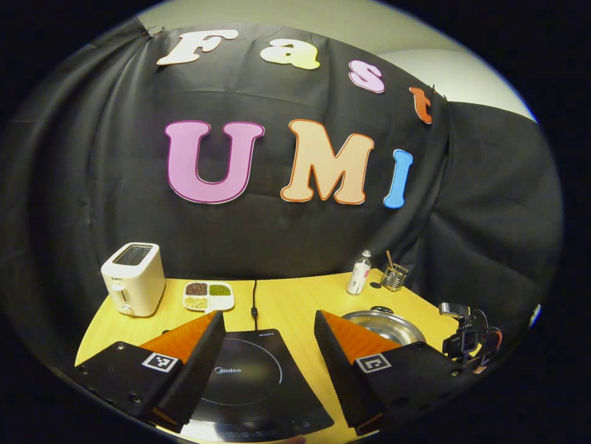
The pot at 391,323 is at a depth of 0.411m.
The extra depth of the small bottle at 359,273 over the white toaster at 134,279 is 0.309m.
The stick at 389,258 is at a depth of 0.739m.
Looking through the camera, the surface at 321,306 is about 0.565m away.
The surface at 250,131 lies at roughly 0.507m from the camera.
A string stretched from the surface at 321,306 to the stick at 389,258 would measure 0.375m.
From the viewpoint of this photo, the surface at 133,196 is 0.458m away.
Measured in 3D, the distance from the small bottle at 359,273 to the white toaster at 134,279 is 0.652m.
